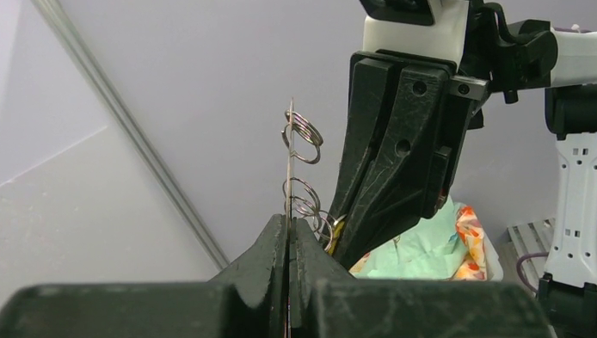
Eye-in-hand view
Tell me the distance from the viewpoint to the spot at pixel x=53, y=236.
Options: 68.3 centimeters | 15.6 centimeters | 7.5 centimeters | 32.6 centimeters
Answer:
68.3 centimeters
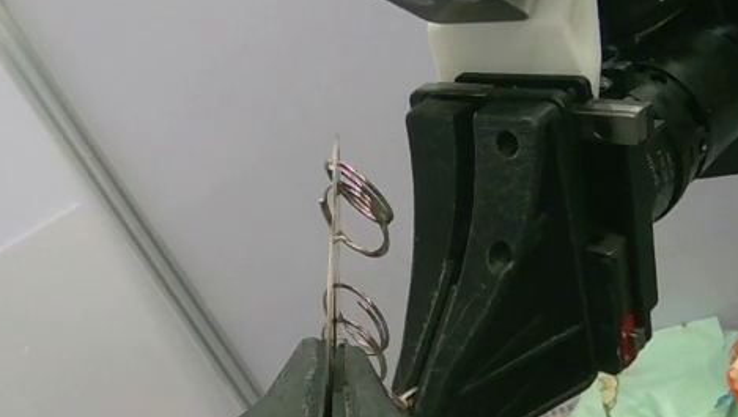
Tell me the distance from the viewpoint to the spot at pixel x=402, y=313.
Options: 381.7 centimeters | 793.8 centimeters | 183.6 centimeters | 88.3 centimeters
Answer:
88.3 centimeters
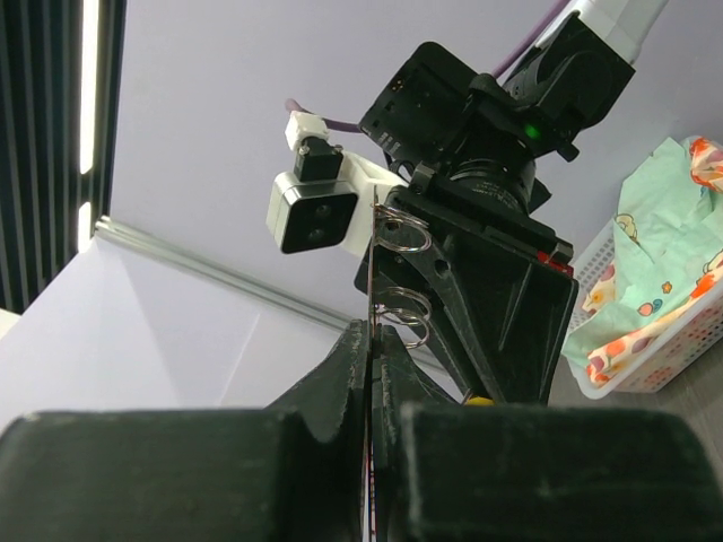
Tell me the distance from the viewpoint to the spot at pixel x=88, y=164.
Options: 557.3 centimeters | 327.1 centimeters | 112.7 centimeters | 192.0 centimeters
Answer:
327.1 centimeters
